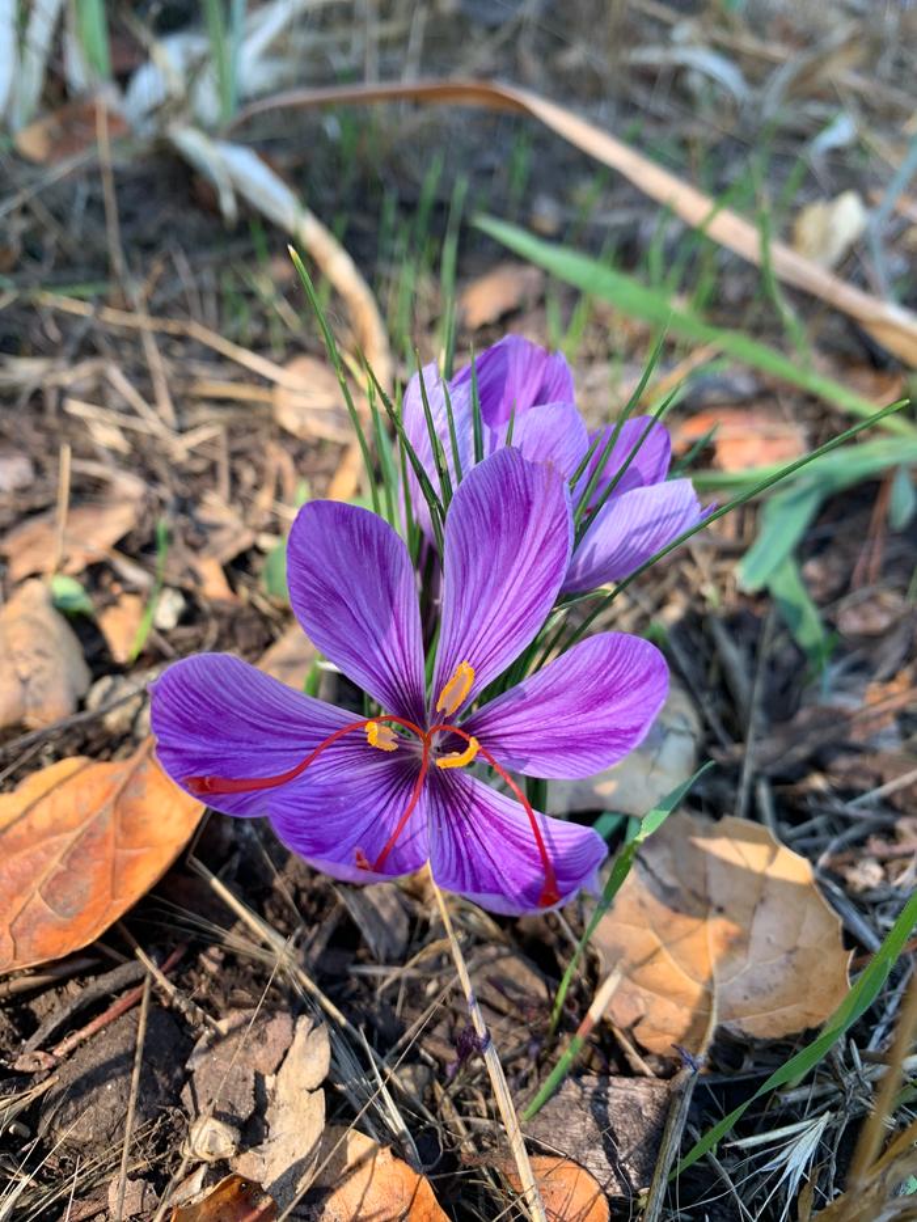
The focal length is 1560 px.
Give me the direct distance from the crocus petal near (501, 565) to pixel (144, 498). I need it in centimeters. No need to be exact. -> Estimated: 17 centimetres.
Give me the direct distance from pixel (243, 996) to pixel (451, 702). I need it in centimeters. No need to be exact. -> Estimated: 7 centimetres.
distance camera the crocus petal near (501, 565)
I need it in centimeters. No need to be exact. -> About 28 centimetres from the camera.
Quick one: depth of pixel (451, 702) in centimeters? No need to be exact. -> Its depth is about 29 centimetres.
